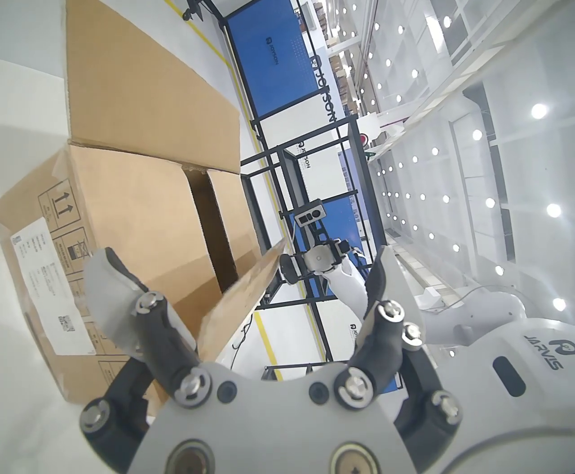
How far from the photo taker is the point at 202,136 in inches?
11.90

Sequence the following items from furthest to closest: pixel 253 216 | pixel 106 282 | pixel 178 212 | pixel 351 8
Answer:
pixel 351 8 → pixel 253 216 → pixel 178 212 → pixel 106 282

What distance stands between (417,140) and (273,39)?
390.6cm

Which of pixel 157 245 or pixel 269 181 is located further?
pixel 269 181

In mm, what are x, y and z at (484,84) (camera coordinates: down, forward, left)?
(-2690, 3321, -3616)

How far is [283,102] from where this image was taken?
9.468ft

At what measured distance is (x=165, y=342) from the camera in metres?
0.070

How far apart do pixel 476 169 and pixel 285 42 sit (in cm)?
420.7

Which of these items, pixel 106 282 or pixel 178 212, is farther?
pixel 178 212

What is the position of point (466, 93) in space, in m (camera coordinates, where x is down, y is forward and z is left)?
(-2.746, 3.687, -3.581)

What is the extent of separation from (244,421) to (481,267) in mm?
6227

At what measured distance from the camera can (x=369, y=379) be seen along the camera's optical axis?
0.197 feet

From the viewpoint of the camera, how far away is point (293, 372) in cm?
220.1

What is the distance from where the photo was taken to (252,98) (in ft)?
9.667

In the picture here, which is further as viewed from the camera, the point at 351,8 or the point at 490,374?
the point at 351,8

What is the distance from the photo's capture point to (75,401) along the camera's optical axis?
0.688 feet

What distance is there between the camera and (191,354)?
0.237 ft

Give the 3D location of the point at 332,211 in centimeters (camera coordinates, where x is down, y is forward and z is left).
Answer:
(-42.2, 307.1, -82.3)

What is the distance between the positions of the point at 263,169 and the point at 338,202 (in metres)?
1.880

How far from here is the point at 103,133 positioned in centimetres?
16.7

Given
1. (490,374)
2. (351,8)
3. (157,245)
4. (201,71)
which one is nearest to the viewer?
(157,245)

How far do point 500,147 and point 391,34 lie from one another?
2928 millimetres

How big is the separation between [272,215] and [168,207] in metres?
2.916
